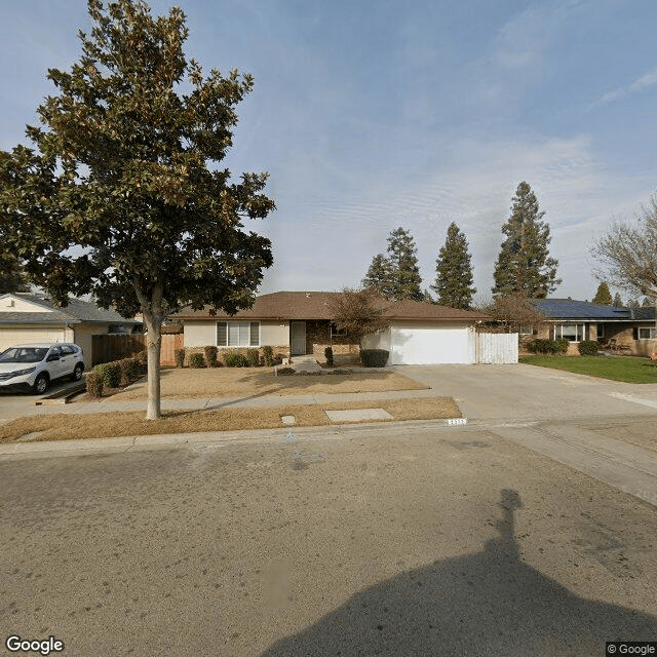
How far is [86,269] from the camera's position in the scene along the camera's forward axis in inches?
315

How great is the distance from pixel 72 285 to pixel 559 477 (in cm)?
1000

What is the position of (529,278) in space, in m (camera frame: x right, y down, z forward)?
(22.18, -5.50, 40.50)

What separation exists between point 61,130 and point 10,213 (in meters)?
1.74

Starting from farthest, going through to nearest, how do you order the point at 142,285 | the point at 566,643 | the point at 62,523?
the point at 142,285
the point at 62,523
the point at 566,643

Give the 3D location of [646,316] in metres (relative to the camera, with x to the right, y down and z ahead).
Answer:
(24.18, -0.90, 27.89)

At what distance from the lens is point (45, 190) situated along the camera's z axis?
693 cm

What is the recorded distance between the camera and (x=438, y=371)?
17422 millimetres

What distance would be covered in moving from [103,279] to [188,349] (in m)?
11.7

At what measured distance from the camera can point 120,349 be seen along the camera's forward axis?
74.9 feet

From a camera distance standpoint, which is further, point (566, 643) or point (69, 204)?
point (69, 204)

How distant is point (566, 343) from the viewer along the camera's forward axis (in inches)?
1028

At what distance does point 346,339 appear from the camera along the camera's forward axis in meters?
24.9

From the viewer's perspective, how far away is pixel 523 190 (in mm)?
44375

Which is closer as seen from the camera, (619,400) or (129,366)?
(619,400)

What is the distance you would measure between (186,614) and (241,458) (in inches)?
138

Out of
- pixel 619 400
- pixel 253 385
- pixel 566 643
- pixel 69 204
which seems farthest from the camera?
pixel 253 385

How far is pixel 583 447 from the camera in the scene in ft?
21.8

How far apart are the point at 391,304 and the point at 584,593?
20.8 metres

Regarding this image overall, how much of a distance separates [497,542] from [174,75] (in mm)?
9471

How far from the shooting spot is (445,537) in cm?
375

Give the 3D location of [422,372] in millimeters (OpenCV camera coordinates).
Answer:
(4381, 2035, 17094)

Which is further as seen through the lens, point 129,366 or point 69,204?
point 129,366
